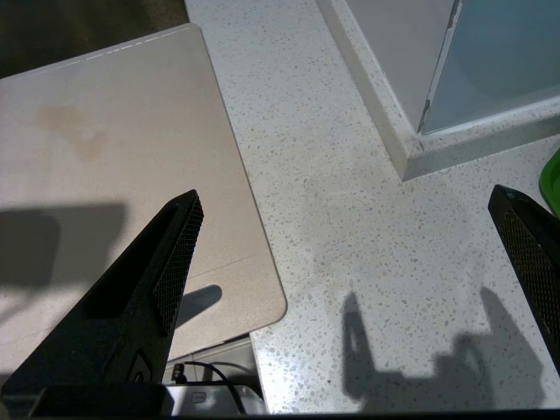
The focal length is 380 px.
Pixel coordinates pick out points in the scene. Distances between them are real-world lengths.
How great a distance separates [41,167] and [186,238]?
381 mm

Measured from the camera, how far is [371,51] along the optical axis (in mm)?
367

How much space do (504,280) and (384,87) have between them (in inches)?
7.97

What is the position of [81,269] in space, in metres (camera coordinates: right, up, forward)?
(-0.178, -0.054, 0.354)

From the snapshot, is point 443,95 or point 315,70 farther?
point 315,70

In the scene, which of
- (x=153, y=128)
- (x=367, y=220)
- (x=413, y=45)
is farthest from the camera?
(x=153, y=128)

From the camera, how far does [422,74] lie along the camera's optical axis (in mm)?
279

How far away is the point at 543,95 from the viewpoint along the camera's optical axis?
31.4 centimetres

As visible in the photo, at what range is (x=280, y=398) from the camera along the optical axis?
284mm

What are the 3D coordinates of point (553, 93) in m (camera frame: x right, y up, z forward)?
(0.246, 0.105, 0.315)

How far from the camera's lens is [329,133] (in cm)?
38.4

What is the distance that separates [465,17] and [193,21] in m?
0.369

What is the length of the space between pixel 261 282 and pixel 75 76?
347 mm

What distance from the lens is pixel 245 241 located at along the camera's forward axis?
343mm

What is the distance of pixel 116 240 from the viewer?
0.363m

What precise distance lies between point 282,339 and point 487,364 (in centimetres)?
15.9

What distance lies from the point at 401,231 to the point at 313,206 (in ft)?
0.271

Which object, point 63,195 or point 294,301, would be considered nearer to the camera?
point 294,301

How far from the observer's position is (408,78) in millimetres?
305

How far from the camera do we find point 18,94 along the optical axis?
46.7cm

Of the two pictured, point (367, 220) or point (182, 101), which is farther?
point (182, 101)

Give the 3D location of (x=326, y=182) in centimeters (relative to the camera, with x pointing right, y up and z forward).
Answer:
(4.5, 2.7, 36.0)

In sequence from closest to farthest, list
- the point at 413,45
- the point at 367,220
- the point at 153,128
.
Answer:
the point at 413,45
the point at 367,220
the point at 153,128
